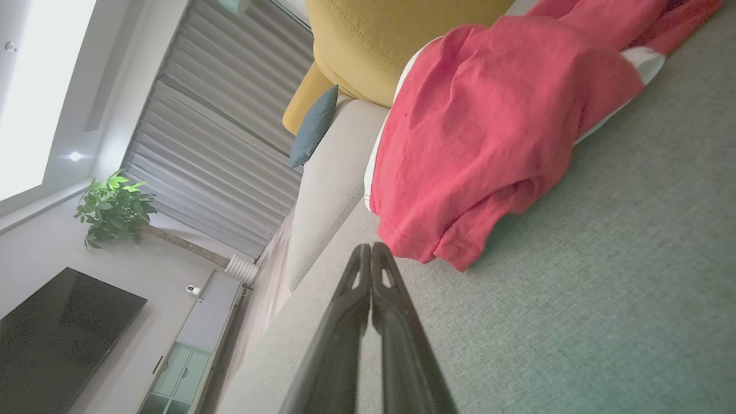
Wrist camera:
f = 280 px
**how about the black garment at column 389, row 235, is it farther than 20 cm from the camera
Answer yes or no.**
Not in the image

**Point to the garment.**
column 489, row 126

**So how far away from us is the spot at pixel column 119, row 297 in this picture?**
About 250.7 cm

